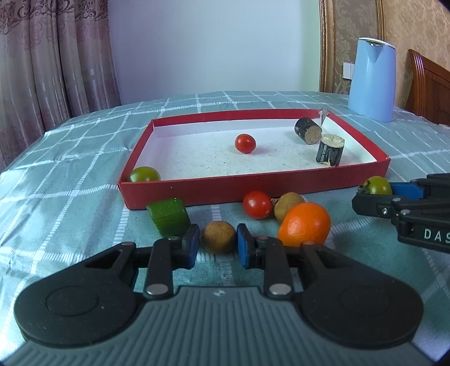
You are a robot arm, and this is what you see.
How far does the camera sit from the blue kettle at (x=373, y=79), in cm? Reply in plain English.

I'd estimate 39.9 centimetres.

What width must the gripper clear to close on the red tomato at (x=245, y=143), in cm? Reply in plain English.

Looks like 2.8 centimetres.

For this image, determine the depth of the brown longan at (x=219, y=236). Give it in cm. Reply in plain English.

It's 14.1 centimetres away.

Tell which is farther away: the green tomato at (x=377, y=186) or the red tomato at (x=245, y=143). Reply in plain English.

The red tomato is farther.

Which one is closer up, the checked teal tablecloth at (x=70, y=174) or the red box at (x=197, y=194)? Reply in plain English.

The red box is closest.

